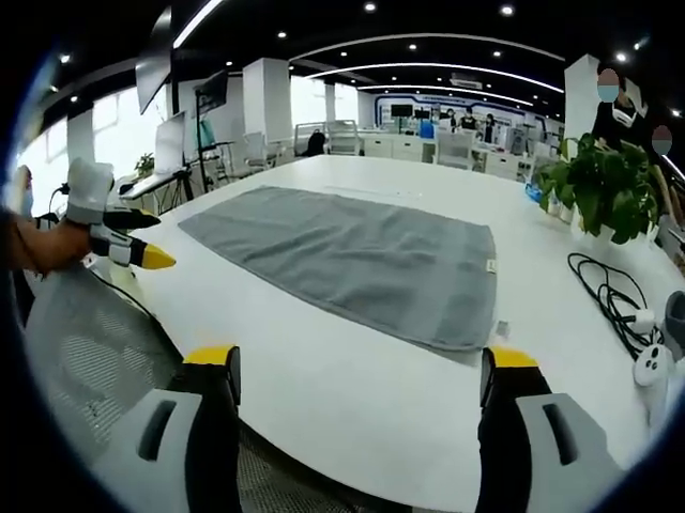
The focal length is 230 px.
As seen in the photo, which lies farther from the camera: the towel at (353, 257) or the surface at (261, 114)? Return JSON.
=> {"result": "surface at (261, 114)"}
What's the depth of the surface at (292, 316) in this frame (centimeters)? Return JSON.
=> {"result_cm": 24.6}
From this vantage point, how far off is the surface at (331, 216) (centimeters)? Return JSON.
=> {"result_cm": 47.7}
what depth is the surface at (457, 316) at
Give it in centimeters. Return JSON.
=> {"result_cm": 23.6}
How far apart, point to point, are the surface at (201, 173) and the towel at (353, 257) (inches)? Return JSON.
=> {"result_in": 79.0}
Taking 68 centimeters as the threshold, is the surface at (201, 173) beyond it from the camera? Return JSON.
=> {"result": true}
